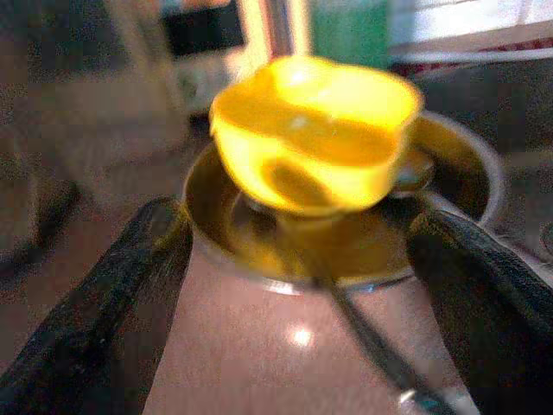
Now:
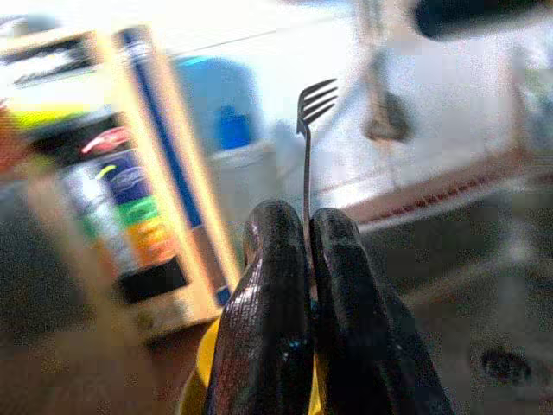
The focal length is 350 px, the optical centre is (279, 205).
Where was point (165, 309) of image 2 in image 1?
[212, 74]
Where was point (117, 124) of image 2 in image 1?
out of view
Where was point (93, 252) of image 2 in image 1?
out of view
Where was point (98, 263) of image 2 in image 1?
out of view
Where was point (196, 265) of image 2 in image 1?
[259, 20]
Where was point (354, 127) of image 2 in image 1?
out of view
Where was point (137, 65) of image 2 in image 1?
out of view
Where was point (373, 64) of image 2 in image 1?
out of view
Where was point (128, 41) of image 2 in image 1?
out of view
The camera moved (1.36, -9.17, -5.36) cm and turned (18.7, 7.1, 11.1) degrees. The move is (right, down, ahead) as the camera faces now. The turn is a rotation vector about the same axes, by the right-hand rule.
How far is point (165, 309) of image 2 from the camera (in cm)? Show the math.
In image 1: (212, 74)
Lens distortion: small
With the camera's turn undone = (212, 74) rotated by (-18.7, -7.1, -11.1) degrees = (158, 210)
Shift in y = 210 − 309 = -99 px
Pixels from centre = 210 − 205 = 5 px
Depth = (focal length × move down − pixels from centre × move ahead) / shift = (350 × (-9.17) − 5 × (-5.36)) / (-99) = (-3209.5 − (-26.8)) / (-99) = -3182.7 / (-99) = 32.1 cm
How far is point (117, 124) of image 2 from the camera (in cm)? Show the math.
In image 1: out of view, so can't triangulate
Depth by eye ≈ 26.2 cm
